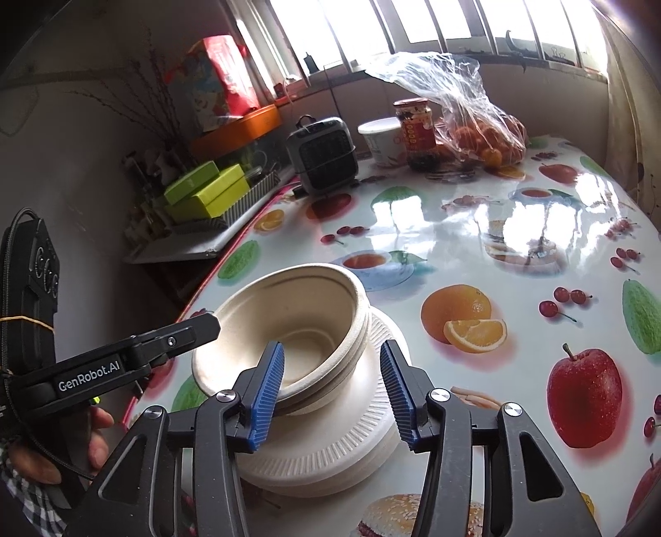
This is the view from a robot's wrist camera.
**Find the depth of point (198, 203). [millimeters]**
528 millimeters.

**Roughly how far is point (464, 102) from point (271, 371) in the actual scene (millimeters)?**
That's roughly 526 millimeters.

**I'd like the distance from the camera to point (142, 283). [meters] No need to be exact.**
Around 0.93 meters.

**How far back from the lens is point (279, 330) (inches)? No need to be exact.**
Roughly 8 inches.

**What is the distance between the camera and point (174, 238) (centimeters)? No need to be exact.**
Depth: 70 centimeters.

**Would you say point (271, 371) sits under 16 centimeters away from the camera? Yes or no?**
yes

